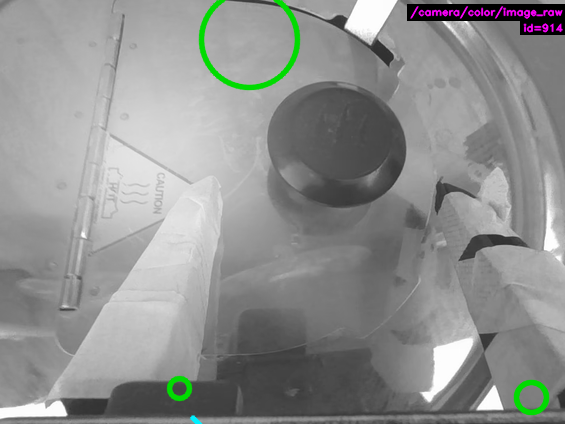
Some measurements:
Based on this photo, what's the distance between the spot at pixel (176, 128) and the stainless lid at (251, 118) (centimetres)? 2.2 cm
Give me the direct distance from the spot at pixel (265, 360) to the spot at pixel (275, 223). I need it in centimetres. 3.5 cm
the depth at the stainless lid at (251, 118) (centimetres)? 11.3 cm
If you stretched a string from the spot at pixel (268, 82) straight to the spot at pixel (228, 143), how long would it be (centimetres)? 2.4 cm
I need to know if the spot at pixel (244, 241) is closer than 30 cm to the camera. yes
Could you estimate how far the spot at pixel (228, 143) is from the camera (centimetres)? 11.1 cm
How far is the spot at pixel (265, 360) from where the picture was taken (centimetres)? 9.4 cm
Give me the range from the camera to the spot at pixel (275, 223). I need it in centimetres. 10.3 cm
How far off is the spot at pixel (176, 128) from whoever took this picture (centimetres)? 11.2 cm
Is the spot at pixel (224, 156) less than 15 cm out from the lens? yes
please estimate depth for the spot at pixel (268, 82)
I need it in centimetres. 11.6 cm
